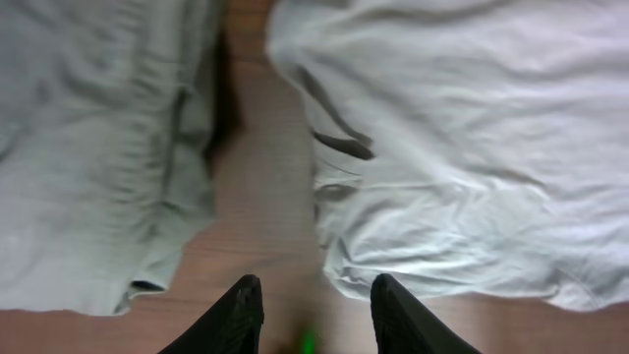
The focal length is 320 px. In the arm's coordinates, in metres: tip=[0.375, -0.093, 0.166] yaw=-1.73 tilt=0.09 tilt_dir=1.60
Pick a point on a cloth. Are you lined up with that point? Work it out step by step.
Cloth: pixel (105, 191)
Where the gripper would land: (336, 118)
Gap right in the image ~ -0.119 m
Gap up in the image ~ -0.012 m
Image right, in the arm's axes = (cos(yaw), sin(yaw)) = (cos(-1.73), sin(-1.73)) = (-0.159, -0.987)
Image up, in the arm's axes = (-sin(yaw), cos(yaw)) = (0.987, -0.159)
Move = gap right * image right + gap up * image up = -0.119 * (-0.159, -0.987) + (-0.012) * (0.987, -0.159) = (0.007, 0.119) m
Target = tip + move = (0.375, -0.093) + (0.007, 0.119) = (0.382, 0.026) m
Length of the move = sqrt(0.007**2 + 0.119**2) = 0.119 m
Lined up (within 0.02 m)? 0.119 >= 0.02, so no
